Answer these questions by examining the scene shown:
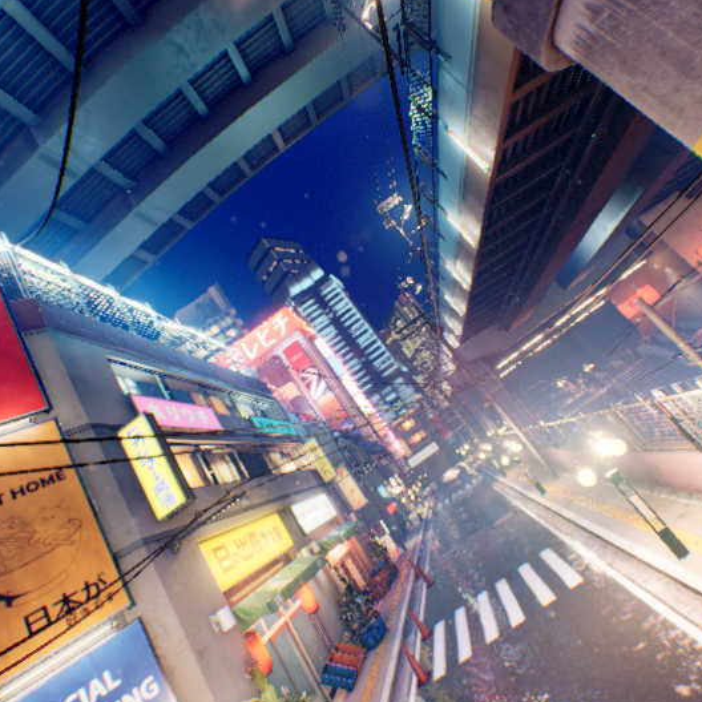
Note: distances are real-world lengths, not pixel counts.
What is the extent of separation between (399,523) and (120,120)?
3221 cm

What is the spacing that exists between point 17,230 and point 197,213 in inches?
420

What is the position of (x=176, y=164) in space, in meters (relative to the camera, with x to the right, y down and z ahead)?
(-9.48, -10.11, 22.63)

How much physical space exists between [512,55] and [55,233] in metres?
24.0

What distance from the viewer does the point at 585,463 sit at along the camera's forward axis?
50.5ft

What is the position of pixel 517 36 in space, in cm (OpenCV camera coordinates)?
(288, -545, 744)

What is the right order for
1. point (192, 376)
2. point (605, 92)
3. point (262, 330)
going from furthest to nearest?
point (262, 330)
point (192, 376)
point (605, 92)

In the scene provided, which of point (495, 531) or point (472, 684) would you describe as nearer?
point (472, 684)

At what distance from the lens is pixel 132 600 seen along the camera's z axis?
8172mm

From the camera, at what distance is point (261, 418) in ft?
68.4

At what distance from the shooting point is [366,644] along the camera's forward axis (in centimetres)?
1395

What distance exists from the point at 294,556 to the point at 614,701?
1128 centimetres

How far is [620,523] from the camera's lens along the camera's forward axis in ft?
34.2

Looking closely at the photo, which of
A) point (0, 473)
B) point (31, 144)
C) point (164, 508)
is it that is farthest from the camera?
point (31, 144)

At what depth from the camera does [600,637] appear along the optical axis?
7.40m

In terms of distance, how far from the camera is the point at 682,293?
34652 mm

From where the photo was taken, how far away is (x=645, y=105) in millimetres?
6390

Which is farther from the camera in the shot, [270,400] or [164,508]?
[270,400]

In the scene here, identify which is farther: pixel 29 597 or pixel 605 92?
pixel 605 92

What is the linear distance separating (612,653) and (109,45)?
25.2 m

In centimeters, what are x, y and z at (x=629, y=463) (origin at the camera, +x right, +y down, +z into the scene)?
(740, 299, 1164)

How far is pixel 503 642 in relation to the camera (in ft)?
30.5

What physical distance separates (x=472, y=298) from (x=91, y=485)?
2170 cm
